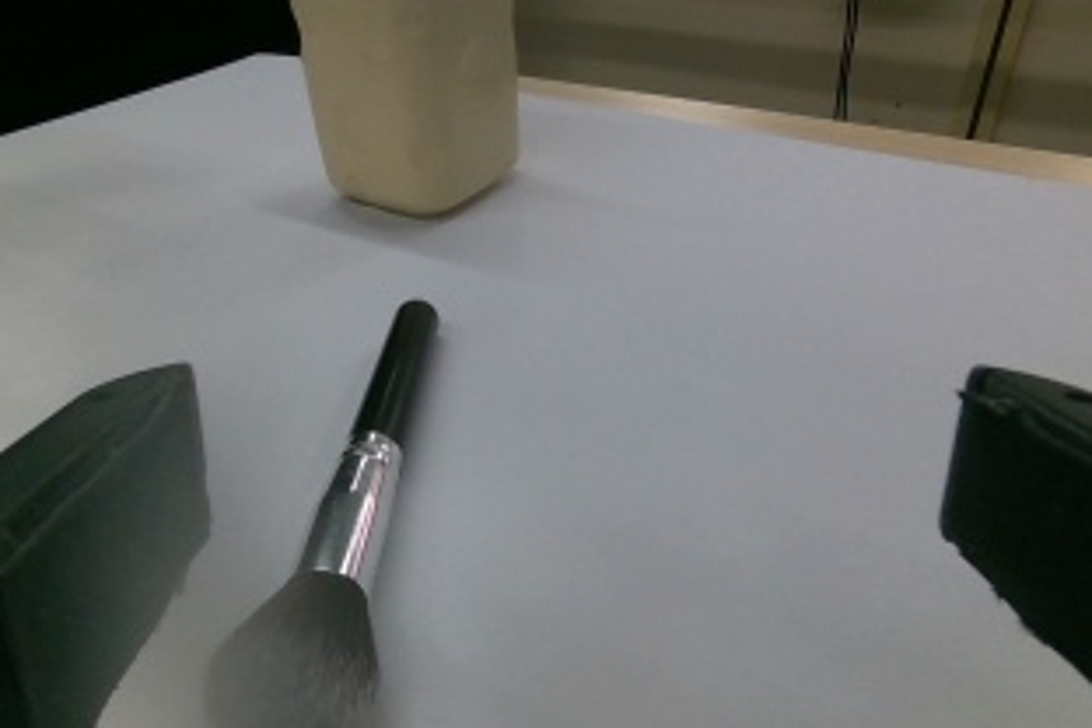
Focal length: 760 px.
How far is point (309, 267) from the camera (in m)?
0.333
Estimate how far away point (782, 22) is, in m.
1.380
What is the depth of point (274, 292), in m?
0.318
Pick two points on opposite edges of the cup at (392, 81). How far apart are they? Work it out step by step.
Real size ≈ 9.6 cm
Edge pixels: (310, 88), (516, 72)
Apparent size = √((516 - 310)² + (88 - 72)²) = 207 px
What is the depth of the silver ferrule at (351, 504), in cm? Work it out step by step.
Real size ≈ 1.6 cm
Edge pixels: (327, 497), (387, 516)
Apparent size = √((387 - 327)² + (516 - 497)²) = 63 px
Distance from the camera = focal length × real size / apparent size = 760 × 1.6 / 63 = 19.3 cm
